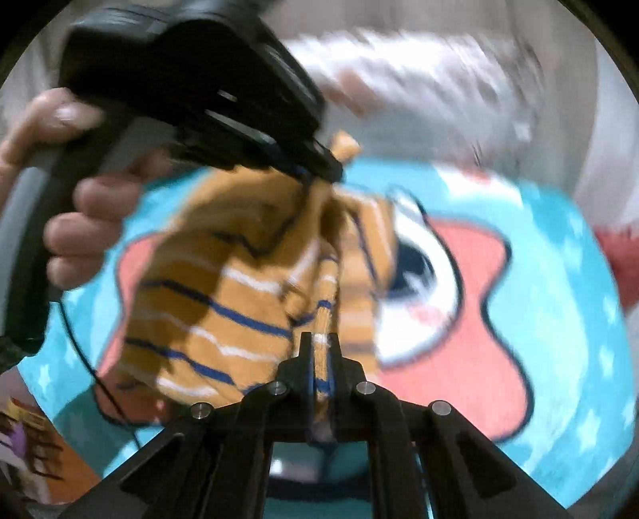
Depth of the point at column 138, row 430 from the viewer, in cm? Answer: about 14.7 centimeters
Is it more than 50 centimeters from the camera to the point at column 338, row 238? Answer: no
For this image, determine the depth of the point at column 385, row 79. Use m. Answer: about 0.238 meters
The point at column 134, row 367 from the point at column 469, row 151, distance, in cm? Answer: about 48.5 centimeters
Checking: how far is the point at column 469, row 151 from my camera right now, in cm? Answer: about 29.9 centimeters
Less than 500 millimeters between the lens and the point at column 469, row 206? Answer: yes
